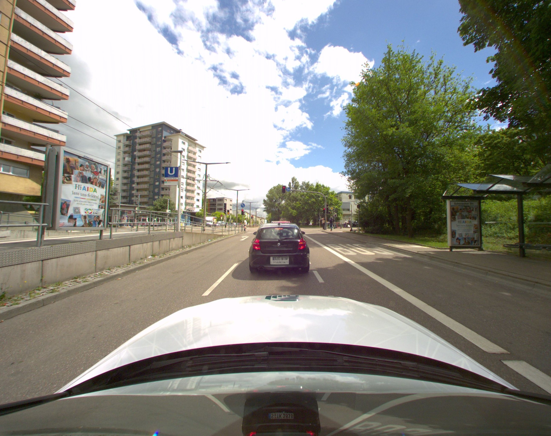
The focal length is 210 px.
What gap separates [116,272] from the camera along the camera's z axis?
5532mm

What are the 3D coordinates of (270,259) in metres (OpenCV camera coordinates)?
(-0.24, 1.08, 5.26)

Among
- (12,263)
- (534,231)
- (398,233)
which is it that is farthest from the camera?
(398,233)

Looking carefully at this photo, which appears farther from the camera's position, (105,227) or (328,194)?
(328,194)

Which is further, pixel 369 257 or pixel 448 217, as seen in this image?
pixel 448 217

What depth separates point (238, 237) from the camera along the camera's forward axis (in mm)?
18270

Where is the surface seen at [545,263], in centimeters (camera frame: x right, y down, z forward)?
(805, 140, 623)

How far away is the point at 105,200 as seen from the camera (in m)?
5.83

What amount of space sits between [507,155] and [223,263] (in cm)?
3032

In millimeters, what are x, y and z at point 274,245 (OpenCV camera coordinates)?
(-122, 742, 5377)

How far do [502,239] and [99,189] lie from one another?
18.3m

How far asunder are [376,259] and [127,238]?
338 inches

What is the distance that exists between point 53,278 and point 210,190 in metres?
25.9

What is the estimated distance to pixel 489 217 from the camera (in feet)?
45.3

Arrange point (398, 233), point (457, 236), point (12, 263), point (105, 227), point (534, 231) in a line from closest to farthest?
point (12, 263), point (105, 227), point (457, 236), point (534, 231), point (398, 233)

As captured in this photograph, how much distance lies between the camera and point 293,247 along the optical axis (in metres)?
5.39

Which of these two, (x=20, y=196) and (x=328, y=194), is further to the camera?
(x=328, y=194)

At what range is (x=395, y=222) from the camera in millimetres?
19233

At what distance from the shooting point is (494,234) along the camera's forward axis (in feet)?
40.2

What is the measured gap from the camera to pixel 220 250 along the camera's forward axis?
10237mm

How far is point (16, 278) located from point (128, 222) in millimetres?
3089

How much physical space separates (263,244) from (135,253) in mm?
4665

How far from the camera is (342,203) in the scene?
203ft
